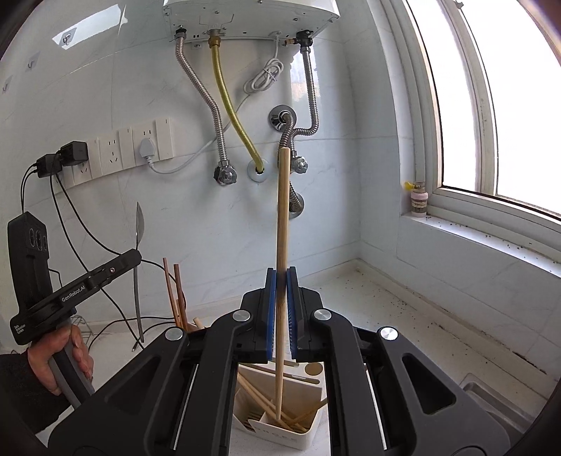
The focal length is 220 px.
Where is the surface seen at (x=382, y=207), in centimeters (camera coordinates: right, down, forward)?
(26.7, -3.7, 51.0)

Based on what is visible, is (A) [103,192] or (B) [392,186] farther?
(B) [392,186]

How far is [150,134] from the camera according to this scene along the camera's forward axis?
35.7cm

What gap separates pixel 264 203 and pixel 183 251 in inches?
8.53

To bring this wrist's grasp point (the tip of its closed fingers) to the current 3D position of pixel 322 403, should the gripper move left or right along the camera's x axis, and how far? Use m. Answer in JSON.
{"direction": "right", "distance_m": 0.044}

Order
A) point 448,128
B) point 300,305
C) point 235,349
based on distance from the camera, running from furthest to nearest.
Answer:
point 448,128
point 300,305
point 235,349

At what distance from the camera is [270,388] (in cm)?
18.6

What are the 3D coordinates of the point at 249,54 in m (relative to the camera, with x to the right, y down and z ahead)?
(-0.067, -0.383, 0.381)

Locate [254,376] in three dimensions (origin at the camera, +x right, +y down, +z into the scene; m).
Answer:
(-0.027, 0.168, 0.188)

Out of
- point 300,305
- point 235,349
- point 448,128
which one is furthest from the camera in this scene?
point 448,128

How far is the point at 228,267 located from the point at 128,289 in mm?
273

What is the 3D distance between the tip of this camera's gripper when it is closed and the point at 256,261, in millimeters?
403

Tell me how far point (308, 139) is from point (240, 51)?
0.273 metres

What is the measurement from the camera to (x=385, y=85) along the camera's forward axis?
1.258ft

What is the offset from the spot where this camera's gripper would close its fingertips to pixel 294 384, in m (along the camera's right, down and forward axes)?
(0.014, 0.126, 0.040)

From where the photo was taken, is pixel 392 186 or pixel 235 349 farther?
pixel 392 186

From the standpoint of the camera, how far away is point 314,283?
1.950ft

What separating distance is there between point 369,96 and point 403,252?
1.307 feet

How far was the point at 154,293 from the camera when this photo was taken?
1.472 feet

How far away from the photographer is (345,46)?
0.439m

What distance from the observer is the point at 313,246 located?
1.877ft

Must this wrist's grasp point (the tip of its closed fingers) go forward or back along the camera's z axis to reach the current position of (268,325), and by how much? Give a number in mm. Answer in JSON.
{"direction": "back", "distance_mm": 52}

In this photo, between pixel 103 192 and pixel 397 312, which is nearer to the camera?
pixel 103 192

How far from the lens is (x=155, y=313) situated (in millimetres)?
459

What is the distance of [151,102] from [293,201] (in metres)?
0.372

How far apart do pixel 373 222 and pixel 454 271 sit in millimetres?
271

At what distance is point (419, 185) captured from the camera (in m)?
0.411
